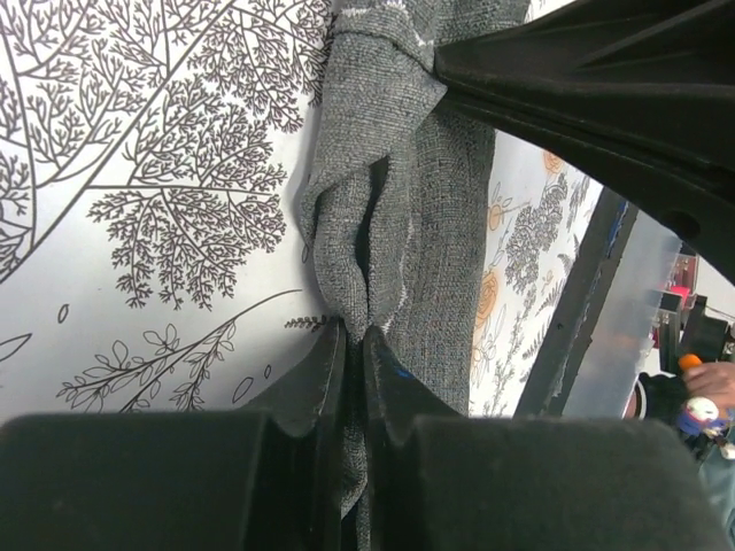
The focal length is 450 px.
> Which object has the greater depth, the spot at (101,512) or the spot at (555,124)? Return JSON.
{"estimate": "spot at (555,124)"}
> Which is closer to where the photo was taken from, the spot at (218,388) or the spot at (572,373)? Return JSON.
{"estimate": "spot at (218,388)"}
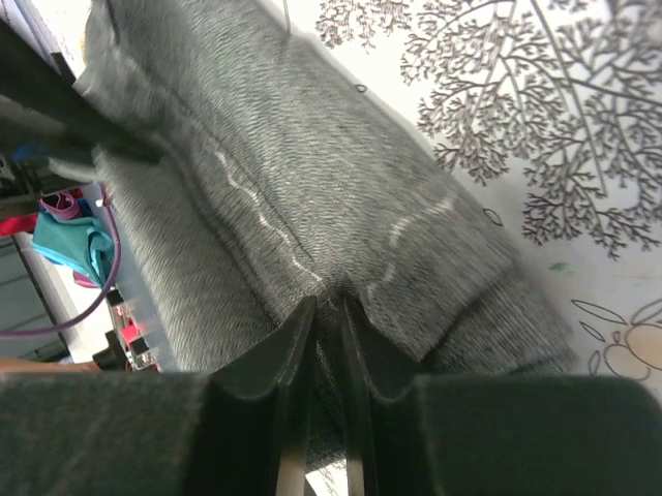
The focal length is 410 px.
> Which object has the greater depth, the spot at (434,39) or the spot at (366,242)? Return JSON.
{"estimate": "spot at (366,242)"}
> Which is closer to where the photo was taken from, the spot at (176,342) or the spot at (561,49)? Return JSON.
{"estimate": "spot at (561,49)"}
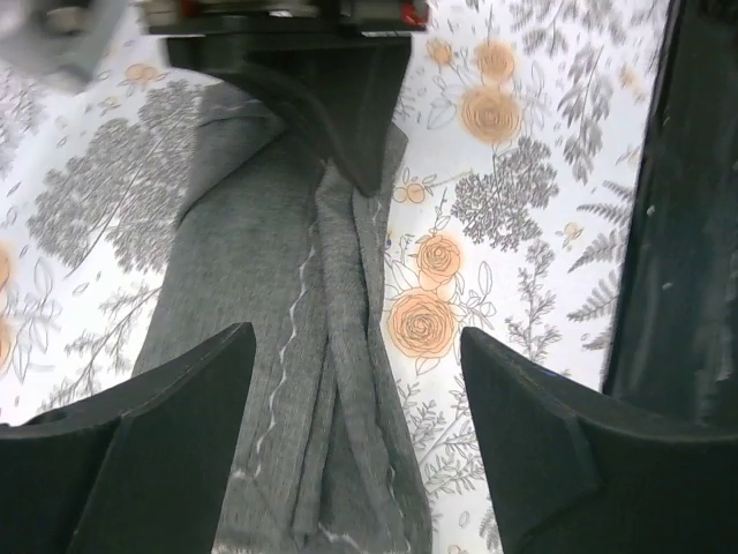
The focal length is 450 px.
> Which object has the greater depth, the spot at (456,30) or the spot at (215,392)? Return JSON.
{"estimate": "spot at (456,30)"}
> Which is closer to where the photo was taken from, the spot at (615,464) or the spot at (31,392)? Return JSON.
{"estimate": "spot at (615,464)"}
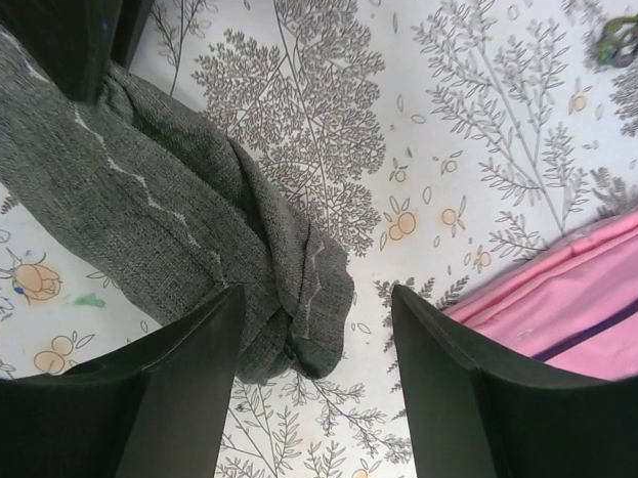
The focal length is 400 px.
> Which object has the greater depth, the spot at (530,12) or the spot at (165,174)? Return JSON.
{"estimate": "spot at (530,12)"}
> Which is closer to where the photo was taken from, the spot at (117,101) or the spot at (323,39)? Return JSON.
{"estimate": "spot at (117,101)"}
